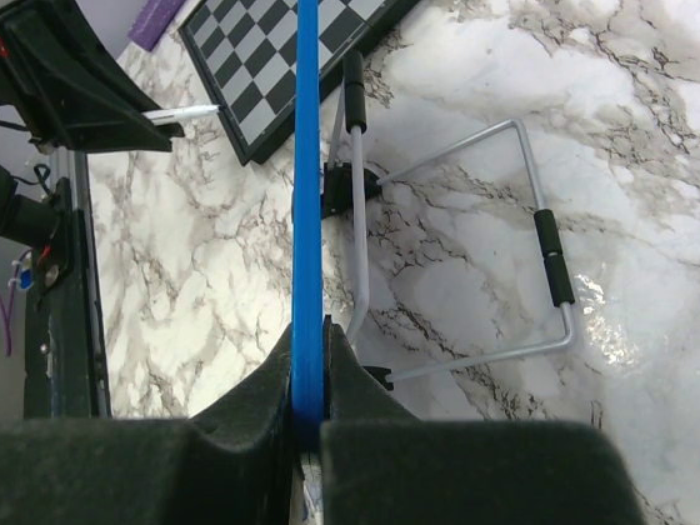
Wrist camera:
Please verify whether the lens is less than 70 cm from the surface at (515, 250).
a. Yes
b. No
-> a. Yes
Please verify whether the lens is less than 30 cm from the surface at (153, 199).
a. No
b. Yes
-> a. No
Please verify whether the lens is less than 52 cm from the surface at (626, 3).
a. No
b. Yes
-> b. Yes
Please verify whether the lens is less than 80 cm from the surface at (454, 66).
a. Yes
b. No
-> a. Yes
Please verify whether the lens is less than 10 cm from the surface at (205, 418).
a. Yes
b. No
-> a. Yes
Please verify whether the lens is less than 100 cm from the surface at (160, 241).
a. No
b. Yes
-> b. Yes
Tell me how far into the scene the surface at (386, 218) sits, measured from the camera.
a. 18.4 cm
b. 34.8 cm
-> b. 34.8 cm
How far from the surface at (153, 199) is the surface at (160, 241)?
a. 10.7 cm
b. 7.0 cm
-> b. 7.0 cm
